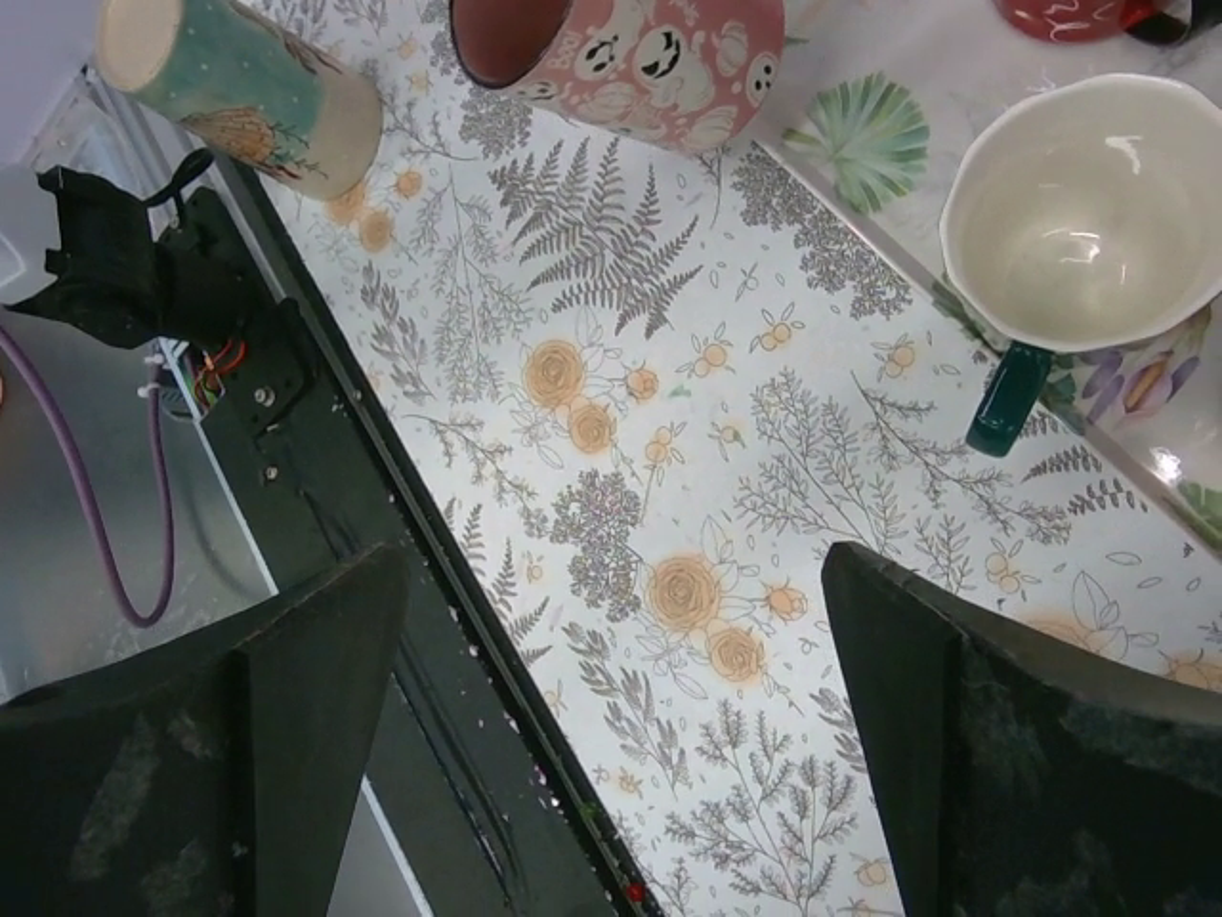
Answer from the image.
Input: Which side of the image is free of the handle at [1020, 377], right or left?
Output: left
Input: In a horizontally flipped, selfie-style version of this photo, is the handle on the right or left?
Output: left
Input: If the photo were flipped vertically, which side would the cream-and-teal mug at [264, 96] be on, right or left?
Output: left
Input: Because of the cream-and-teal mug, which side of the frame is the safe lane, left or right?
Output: right
